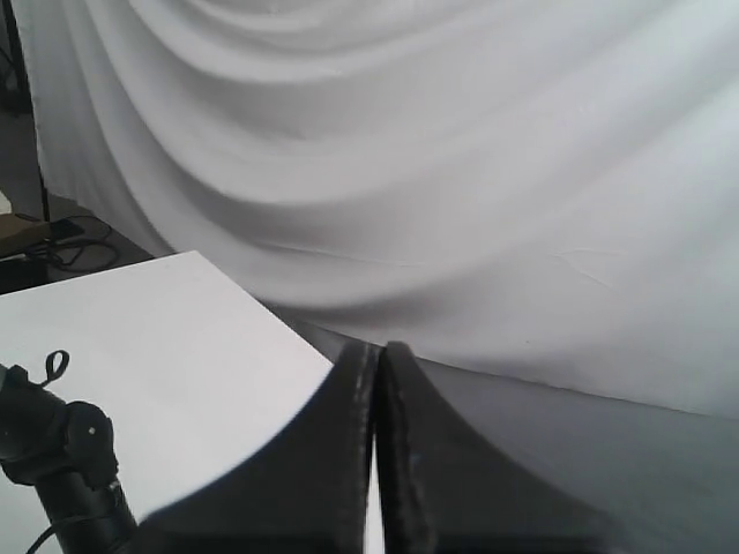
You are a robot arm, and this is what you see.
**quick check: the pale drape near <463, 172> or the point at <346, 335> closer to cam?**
The pale drape near <463, 172>, it seems.

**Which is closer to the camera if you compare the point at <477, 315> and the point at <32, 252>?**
Pretty sure it's the point at <477, 315>.

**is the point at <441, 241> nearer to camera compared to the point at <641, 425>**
No

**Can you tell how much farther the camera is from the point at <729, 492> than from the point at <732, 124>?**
About 4.3 inches.

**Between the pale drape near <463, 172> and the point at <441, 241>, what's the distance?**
Roughly 5.2 inches.

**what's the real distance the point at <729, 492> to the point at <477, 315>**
Around 17.1 inches.

